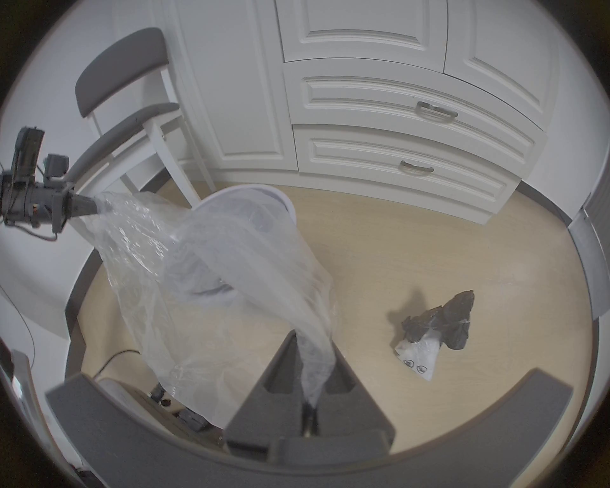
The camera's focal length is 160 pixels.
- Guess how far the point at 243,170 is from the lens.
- 0.665 m
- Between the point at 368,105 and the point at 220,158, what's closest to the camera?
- the point at 368,105
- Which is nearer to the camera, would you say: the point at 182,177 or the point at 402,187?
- the point at 182,177
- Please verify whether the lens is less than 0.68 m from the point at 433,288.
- yes
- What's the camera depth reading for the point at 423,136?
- 0.333 m
